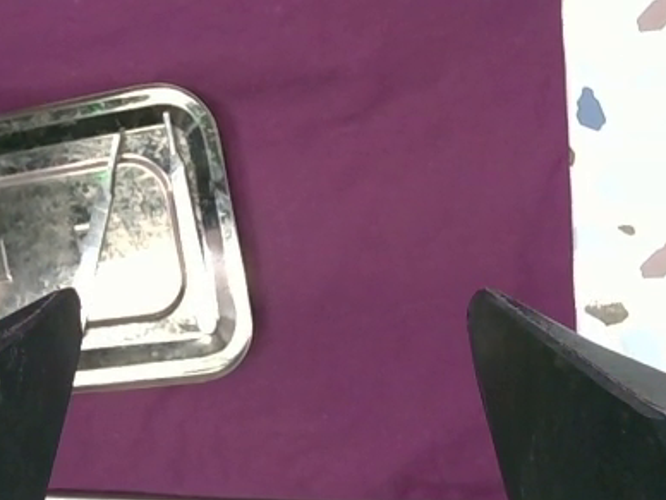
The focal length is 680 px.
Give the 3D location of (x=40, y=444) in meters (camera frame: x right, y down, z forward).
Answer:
(-0.054, 0.036, 0.122)

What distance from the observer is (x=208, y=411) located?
39.1cm

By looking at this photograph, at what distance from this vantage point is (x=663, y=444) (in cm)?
7.8

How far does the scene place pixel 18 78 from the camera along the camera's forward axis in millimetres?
366

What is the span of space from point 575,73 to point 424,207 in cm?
9.8

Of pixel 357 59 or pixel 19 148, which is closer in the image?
pixel 357 59

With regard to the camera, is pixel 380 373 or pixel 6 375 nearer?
pixel 6 375

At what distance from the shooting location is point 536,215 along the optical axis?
1.142 feet

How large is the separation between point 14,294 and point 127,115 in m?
0.131

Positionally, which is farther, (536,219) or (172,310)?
(172,310)

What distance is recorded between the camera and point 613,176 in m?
0.342

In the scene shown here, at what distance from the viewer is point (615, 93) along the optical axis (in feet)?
1.098

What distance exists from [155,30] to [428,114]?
15.2 cm

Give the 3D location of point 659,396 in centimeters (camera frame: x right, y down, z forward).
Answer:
(4.2, 1.9, 9.0)

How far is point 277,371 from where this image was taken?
0.381m

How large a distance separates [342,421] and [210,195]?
145 mm

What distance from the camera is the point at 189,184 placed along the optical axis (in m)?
0.365

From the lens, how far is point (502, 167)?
34.5 centimetres

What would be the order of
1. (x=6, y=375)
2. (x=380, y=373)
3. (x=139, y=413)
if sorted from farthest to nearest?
(x=139, y=413), (x=380, y=373), (x=6, y=375)

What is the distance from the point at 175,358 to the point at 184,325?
2.0 centimetres

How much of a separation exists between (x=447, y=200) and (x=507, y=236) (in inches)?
1.39

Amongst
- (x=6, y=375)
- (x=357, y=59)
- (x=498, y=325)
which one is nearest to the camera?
(x=6, y=375)

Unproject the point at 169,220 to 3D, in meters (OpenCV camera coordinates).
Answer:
(-0.091, -0.016, 0.370)
